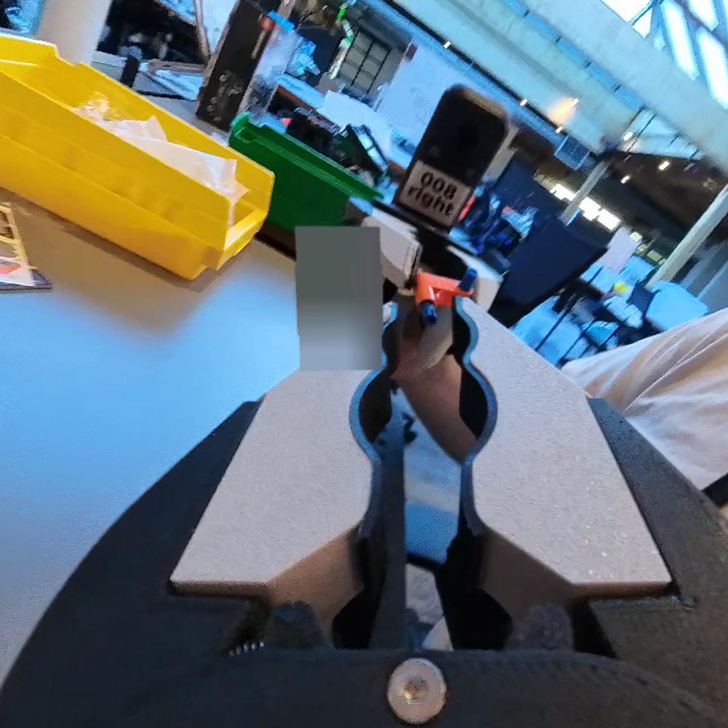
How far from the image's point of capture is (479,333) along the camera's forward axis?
0.11 meters

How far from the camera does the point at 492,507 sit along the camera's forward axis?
72mm

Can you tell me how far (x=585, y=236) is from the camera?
4.424 ft

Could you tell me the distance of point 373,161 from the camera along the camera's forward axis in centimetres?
104.4

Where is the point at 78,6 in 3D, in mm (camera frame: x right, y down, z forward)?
(-423, -546, 800)

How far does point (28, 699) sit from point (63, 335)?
37.4 centimetres

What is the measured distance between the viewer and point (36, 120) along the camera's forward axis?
0.47 metres

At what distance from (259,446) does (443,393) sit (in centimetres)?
33.0

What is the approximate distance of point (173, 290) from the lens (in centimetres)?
51.3

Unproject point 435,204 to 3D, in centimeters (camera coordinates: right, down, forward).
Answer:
(5.0, -10.6, 31.8)

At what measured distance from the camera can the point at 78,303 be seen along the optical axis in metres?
0.42

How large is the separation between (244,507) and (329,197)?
2.410 ft

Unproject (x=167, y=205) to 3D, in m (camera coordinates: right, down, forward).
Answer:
(-0.183, -0.154, 0.502)

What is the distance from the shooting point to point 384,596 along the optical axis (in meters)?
0.30

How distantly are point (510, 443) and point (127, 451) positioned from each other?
11.79 inches

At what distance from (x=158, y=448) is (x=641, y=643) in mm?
331

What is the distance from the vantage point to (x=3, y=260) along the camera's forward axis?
0.42m
